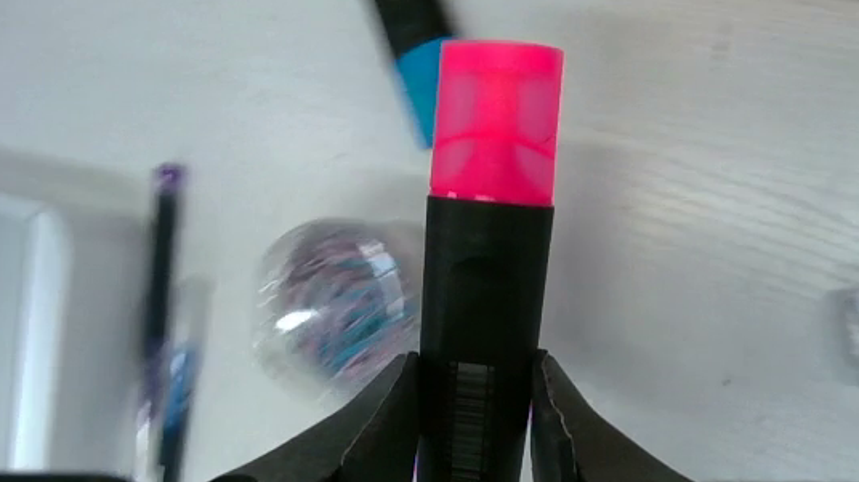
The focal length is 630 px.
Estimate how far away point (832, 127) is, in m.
0.20
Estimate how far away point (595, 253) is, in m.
0.22
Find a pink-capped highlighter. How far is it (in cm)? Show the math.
Position in the image: (497, 114)
Endpoints: (425, 276), (544, 284)
Size in the image = √((544 - 425)² + (284 - 276)²) = 119 px
Physical size ≈ 2.5 cm
Depth = focal length · physical size / size in the image = 630 · 2.5 / 119 = 13.2 cm
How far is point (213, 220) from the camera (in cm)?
26.8
